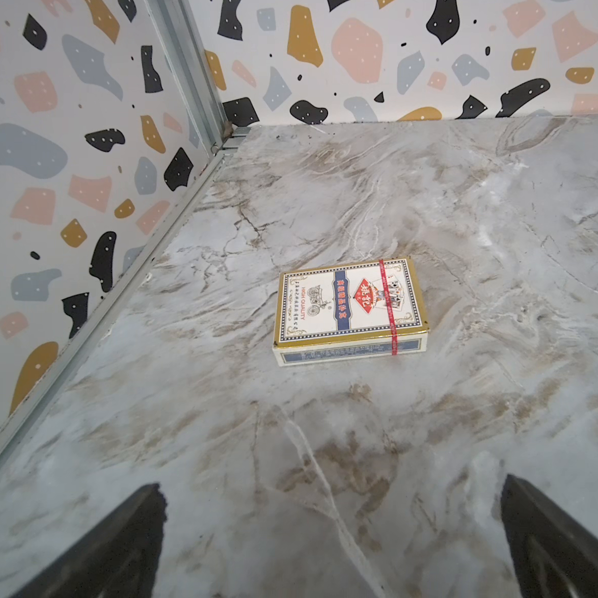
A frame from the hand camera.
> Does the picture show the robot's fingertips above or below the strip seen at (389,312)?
below
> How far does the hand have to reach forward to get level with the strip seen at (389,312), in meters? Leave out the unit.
0.117
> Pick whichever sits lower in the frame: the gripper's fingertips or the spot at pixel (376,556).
the spot at pixel (376,556)
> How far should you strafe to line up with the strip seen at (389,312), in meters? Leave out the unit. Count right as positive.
+0.032
